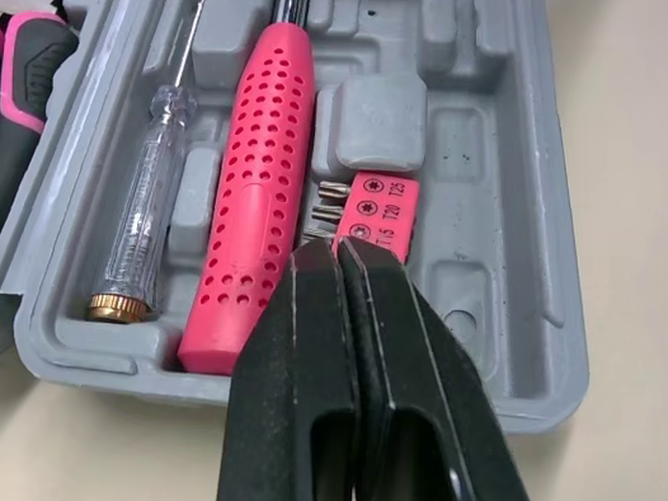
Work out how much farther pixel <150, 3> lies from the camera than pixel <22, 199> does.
approximately 3.2 cm
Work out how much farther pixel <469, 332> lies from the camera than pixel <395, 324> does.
approximately 4.8 cm
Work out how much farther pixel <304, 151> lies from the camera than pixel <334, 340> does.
approximately 6.8 cm
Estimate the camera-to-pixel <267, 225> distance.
approximately 11.7 cm
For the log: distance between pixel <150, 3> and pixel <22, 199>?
approximately 7.4 cm
